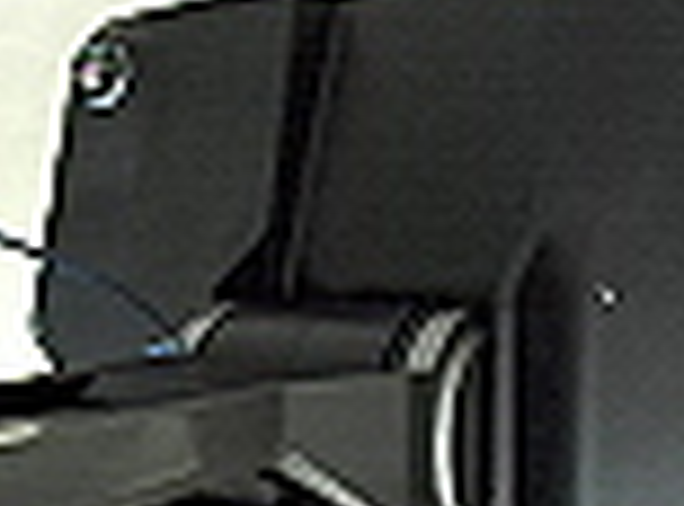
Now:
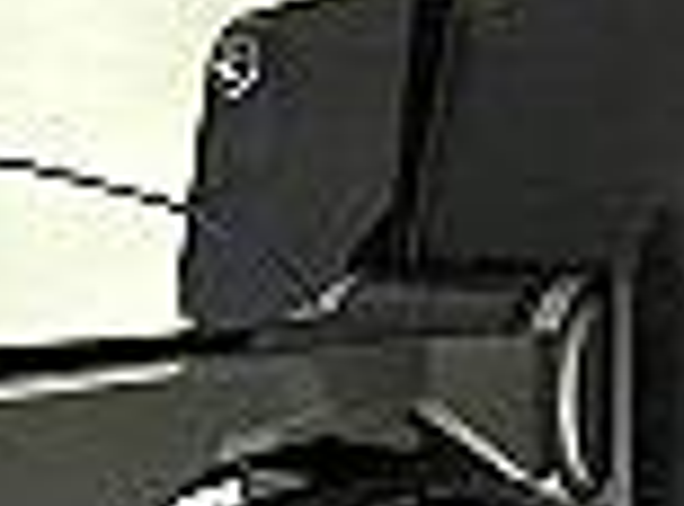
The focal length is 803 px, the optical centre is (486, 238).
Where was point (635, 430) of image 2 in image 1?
[516, 470]
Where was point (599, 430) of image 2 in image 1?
[477, 473]
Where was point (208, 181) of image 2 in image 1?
[67, 199]
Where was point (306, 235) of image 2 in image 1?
[175, 260]
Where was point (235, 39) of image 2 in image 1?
[101, 48]
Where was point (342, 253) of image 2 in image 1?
[212, 279]
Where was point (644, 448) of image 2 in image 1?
[526, 488]
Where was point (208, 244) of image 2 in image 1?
[68, 268]
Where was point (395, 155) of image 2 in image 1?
[271, 175]
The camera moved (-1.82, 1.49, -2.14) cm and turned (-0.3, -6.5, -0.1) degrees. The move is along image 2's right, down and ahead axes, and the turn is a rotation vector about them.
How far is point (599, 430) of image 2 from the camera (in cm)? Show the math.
Same point in image 1: (477, 473)
Lens distortion: small
Corrected for the turn = (477, 473) rotated by (0.3, 6.5, 0.1) degrees = (568, 470)
Disparity in y = 470 - 430 = 40 px
Pixels from centre = 470 - 238 = 232 px
Depth = (focal length * move down - pixels from centre * move ahead) / disparity = (803 * 1.49 - 232 * (-2.14)) / 40 = (1196.47 - (-496.48)) / 40 = 1692.95 / 40 = 42.3 cm
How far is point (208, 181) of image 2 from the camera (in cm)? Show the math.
Same point in image 1: (67, 199)
Lens distortion: small
Corrected for the turn = (67, 199) rotated by (0.3, 6.5, 0.1) degrees = (177, 196)
Disparity in x = 177 - 208 = -31 px
Pixels from centre = 177 - 486 = -309 px
Depth = (focal length * move right - pixels from centre * move ahead) / disparity = (803 * (-1.82) - (-309) * (-2.14)) / (-31) = (-1461.46 - 661.26) / (-31) = -2122.72 / (-31) = 68.5 cm
